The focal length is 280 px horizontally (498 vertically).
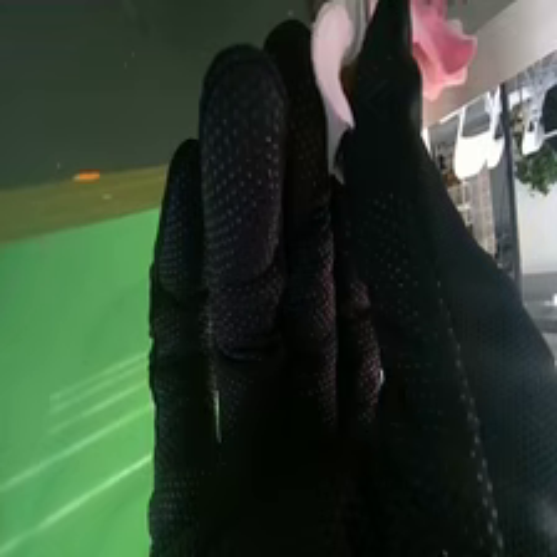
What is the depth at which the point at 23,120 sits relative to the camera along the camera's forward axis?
0.519ft

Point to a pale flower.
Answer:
[331, 55]

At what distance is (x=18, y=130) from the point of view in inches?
6.35

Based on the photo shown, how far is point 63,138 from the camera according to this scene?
7.14 inches

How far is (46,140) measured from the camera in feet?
0.582
